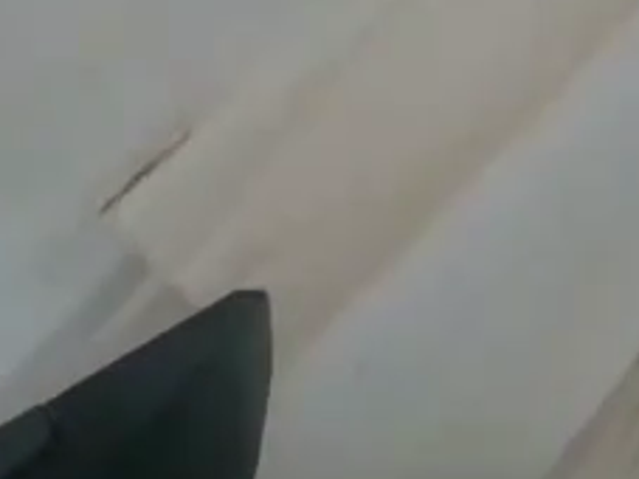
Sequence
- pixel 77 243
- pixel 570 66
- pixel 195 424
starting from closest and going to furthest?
pixel 195 424 → pixel 77 243 → pixel 570 66

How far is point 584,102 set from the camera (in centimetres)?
17.2

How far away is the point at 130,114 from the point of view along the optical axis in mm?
159

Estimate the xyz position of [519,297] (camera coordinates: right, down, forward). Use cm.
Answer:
(3.6, 1.0, 16.1)

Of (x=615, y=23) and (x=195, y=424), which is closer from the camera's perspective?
(x=195, y=424)

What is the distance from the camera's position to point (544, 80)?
0.17 meters

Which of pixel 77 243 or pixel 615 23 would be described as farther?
pixel 615 23

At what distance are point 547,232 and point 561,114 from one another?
2.4cm

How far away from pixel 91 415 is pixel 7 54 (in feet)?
0.33

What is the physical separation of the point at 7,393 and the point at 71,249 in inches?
0.92

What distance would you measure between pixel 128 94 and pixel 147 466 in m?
0.10

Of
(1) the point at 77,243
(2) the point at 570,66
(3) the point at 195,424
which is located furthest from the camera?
(2) the point at 570,66

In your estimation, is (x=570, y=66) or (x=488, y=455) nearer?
(x=488, y=455)

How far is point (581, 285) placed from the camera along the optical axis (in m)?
0.16

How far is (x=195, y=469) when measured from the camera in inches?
3.25

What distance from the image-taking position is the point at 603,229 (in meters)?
0.17

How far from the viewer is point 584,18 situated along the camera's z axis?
6.97 inches

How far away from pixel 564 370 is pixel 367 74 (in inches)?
2.52

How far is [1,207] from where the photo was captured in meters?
0.15

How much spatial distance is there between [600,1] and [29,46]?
0.11 m

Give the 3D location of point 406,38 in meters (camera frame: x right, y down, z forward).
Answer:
(0.017, -0.038, 0.170)

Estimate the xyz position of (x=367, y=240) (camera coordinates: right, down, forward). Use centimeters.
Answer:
(0.9, 0.0, 15.9)

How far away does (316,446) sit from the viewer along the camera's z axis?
0.492 ft
